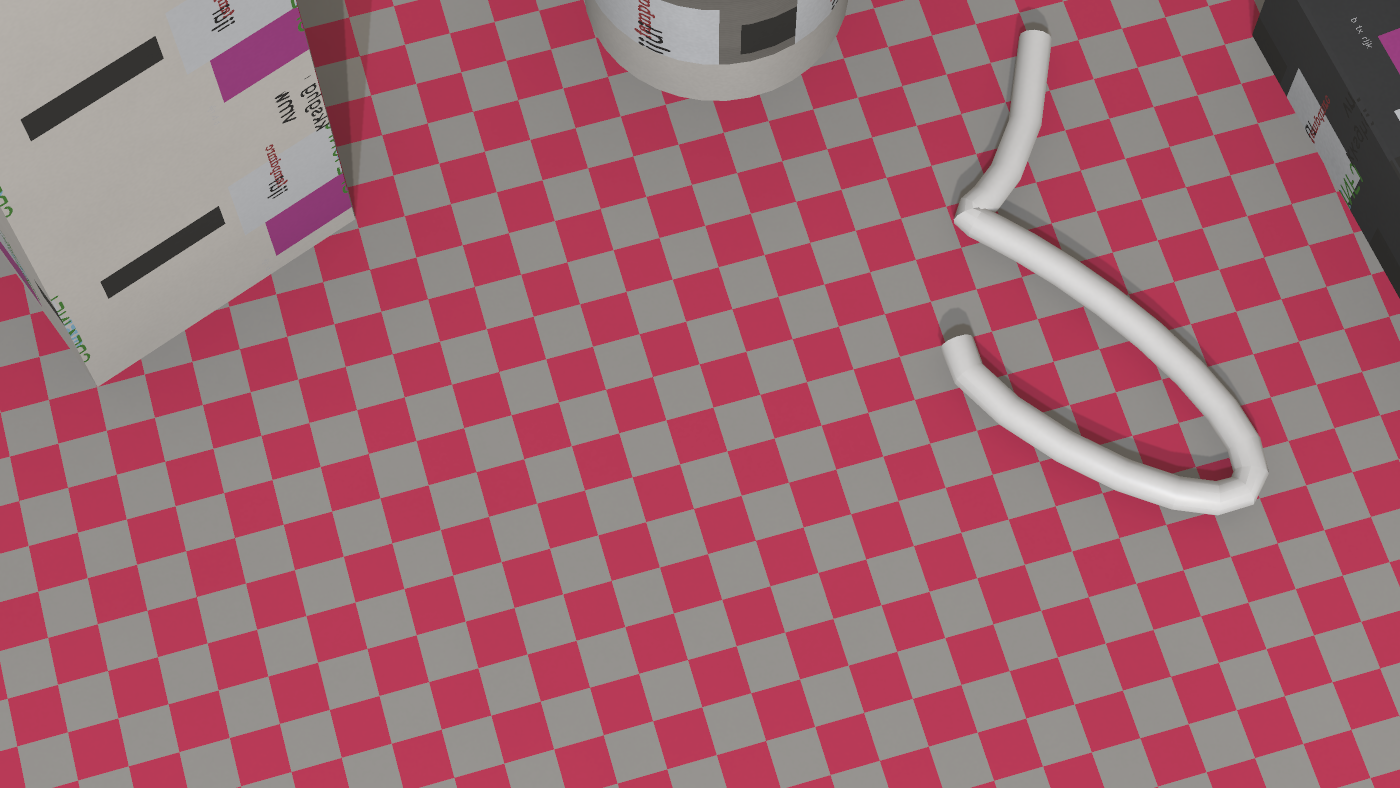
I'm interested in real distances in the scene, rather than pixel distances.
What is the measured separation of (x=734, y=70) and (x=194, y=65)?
123 millimetres

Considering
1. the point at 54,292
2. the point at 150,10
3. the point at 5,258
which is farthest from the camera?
the point at 5,258

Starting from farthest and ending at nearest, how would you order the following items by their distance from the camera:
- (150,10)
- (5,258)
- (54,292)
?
(5,258)
(54,292)
(150,10)

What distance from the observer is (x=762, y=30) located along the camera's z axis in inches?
20.68

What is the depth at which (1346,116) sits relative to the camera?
52.3 centimetres

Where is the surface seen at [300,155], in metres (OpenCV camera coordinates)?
(-0.074, -0.044, 0.503)

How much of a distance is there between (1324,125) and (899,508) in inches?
4.52

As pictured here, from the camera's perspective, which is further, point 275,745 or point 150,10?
point 275,745

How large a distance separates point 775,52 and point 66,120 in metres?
0.15

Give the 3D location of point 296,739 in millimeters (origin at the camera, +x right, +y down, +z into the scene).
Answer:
(-74, 63, 498)

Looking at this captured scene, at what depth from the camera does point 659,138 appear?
0.55 metres

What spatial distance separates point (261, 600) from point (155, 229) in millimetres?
73

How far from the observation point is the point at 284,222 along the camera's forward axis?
1.706 feet

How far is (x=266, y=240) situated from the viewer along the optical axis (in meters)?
0.52

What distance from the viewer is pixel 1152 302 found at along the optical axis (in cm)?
53.1

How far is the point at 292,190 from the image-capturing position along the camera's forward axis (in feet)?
1.68

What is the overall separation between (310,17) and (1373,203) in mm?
216

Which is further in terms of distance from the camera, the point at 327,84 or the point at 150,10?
the point at 327,84

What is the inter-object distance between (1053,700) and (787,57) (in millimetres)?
138

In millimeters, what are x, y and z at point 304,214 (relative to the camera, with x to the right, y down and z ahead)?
(-76, -35, 523)

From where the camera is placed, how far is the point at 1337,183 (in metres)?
0.54

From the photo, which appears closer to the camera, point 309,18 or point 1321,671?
point 1321,671

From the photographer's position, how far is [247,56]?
0.46 meters
